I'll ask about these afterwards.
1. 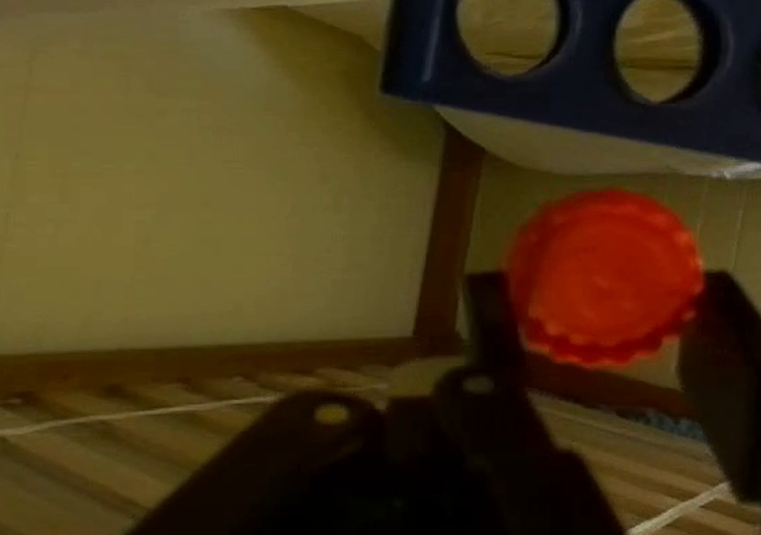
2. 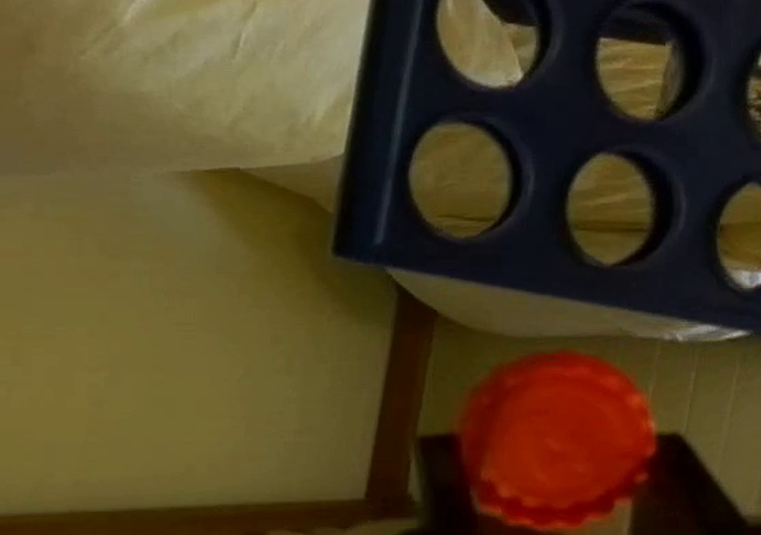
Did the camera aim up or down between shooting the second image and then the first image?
Down
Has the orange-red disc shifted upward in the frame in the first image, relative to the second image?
Yes
